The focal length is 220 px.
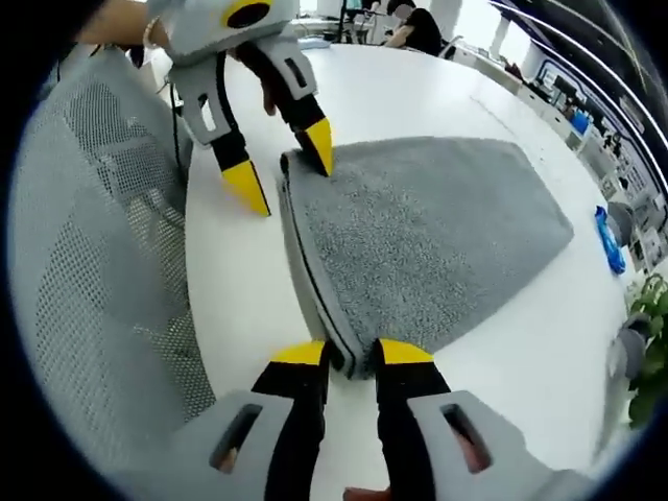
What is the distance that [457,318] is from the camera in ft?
0.412

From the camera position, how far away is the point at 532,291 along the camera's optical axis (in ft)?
0.500

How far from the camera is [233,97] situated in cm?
26.1

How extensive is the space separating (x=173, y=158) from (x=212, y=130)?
0.405ft

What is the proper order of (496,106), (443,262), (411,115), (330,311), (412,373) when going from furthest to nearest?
(496,106)
(411,115)
(443,262)
(330,311)
(412,373)

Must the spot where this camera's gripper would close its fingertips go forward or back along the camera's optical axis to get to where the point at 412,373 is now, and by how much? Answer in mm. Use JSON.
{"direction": "back", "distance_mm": 51}

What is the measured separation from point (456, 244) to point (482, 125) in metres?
0.314

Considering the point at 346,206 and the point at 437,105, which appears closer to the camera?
the point at 346,206

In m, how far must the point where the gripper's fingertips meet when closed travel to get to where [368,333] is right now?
0.013

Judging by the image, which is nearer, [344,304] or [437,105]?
[344,304]

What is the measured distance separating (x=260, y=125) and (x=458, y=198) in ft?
0.747

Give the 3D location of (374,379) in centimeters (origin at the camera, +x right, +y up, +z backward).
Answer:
(1.7, -8.1, -11.4)

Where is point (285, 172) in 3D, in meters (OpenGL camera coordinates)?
(-0.049, 0.059, -0.170)

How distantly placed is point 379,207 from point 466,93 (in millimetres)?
511

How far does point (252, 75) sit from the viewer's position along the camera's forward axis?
12.46 inches

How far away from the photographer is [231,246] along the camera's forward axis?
14.4cm

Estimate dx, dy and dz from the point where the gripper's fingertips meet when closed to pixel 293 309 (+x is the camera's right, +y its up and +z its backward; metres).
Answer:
(-0.043, 0.015, -0.002)

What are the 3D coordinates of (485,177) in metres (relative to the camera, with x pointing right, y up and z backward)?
(0.149, 0.070, -0.193)

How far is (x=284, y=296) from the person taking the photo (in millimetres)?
133

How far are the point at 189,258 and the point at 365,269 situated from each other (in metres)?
0.129

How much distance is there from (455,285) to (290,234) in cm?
12.1

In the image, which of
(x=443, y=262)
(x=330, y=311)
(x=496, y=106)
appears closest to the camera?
(x=330, y=311)

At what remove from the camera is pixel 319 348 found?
9.7cm

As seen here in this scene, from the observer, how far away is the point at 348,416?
0.331 ft

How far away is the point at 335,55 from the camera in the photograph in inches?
16.43

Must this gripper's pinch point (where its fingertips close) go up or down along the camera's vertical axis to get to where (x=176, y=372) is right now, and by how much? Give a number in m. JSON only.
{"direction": "down", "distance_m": 0.027}

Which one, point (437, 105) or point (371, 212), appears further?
point (437, 105)
